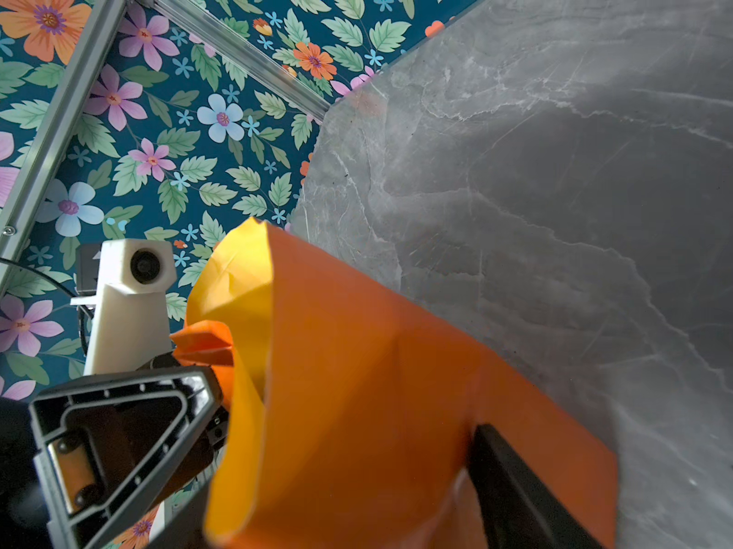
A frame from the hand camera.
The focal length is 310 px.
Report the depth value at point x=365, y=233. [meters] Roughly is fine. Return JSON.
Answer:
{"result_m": 0.41}
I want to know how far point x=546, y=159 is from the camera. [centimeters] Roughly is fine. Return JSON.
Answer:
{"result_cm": 24}
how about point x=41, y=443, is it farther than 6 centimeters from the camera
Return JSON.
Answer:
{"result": true}
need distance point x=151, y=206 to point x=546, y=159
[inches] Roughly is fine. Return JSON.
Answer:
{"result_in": 26}
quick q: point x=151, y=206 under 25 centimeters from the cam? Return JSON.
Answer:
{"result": false}
